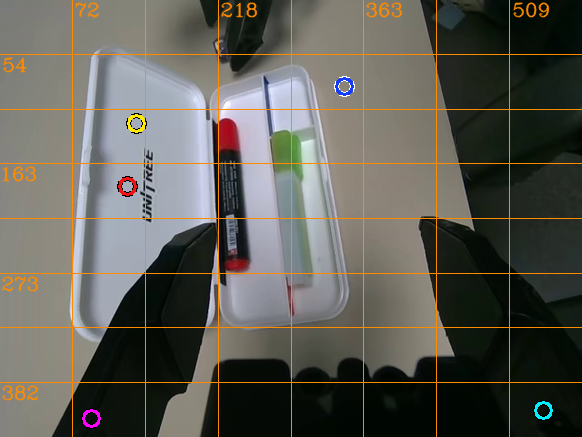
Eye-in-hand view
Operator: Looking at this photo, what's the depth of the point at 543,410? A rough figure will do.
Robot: 3 inches.
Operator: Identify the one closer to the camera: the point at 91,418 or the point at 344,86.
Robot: The point at 91,418.
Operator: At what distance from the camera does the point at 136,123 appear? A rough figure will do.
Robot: 10 inches.
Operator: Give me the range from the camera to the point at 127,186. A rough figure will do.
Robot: 9 inches.
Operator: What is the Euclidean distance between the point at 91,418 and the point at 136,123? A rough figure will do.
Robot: 9 inches.
